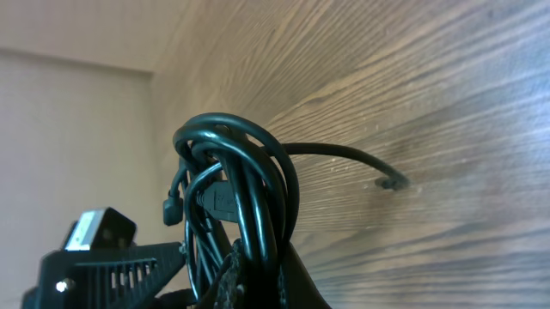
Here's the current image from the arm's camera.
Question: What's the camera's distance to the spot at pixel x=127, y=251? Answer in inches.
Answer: About 6.3 in.

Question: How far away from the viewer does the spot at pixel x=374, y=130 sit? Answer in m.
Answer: 0.272 m, roughly.

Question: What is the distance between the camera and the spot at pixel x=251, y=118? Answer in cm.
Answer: About 44.4 cm.

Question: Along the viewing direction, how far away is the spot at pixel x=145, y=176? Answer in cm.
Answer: 85.3 cm, roughly.

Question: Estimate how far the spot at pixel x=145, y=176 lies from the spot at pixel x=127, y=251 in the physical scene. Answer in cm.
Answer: I'd say 75.6 cm.

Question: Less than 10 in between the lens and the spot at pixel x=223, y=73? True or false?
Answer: False

